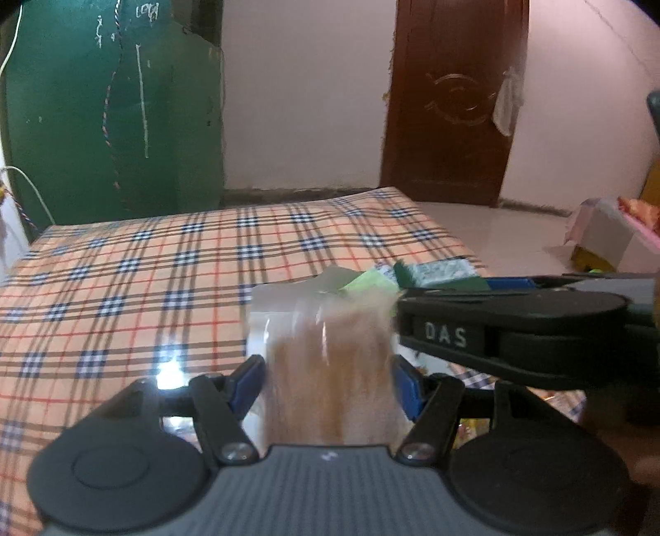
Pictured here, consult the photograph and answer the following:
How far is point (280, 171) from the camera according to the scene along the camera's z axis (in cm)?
151.4

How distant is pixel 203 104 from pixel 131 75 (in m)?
0.398

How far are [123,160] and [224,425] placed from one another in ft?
2.625

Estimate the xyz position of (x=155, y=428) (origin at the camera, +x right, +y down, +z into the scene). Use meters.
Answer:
(-0.043, 0.035, 0.061)

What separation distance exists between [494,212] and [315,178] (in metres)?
1.235

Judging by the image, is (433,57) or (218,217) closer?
(218,217)

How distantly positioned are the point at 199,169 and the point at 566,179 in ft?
8.696

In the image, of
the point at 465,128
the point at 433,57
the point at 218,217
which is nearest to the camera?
the point at 218,217

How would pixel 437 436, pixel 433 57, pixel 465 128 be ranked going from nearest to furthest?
pixel 437 436, pixel 433 57, pixel 465 128

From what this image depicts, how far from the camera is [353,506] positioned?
0.044 metres

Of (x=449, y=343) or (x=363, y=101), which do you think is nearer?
(x=449, y=343)

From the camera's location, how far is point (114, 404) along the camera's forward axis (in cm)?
6.9

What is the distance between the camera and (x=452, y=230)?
5.060 feet

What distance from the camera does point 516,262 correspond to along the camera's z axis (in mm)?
1344

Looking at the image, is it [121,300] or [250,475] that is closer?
[250,475]

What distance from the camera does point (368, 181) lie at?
165.9 cm

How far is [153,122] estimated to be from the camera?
569 mm

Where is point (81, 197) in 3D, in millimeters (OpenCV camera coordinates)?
(-679, -248, 609)

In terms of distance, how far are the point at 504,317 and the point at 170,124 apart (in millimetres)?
775

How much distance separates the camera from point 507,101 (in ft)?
4.621

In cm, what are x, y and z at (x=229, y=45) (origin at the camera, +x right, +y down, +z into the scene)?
(-46.3, -112.1, 103.8)

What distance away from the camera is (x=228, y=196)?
1.493 meters

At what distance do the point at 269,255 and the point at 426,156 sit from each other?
152.0cm
